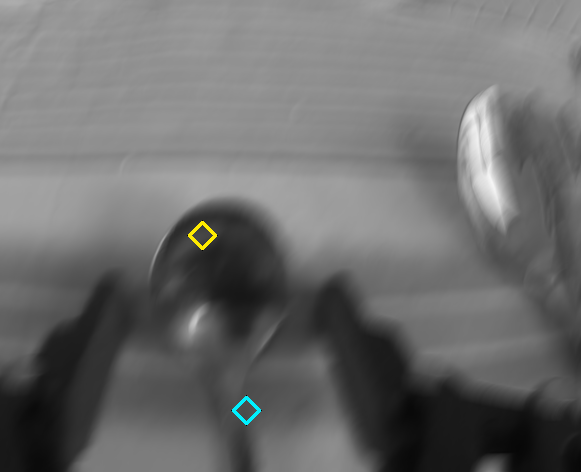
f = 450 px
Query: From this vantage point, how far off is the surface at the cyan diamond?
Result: 11.1 cm.
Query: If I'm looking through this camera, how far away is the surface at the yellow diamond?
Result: 10.6 cm.
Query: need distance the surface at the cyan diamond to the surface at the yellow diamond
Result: 4.8 cm.
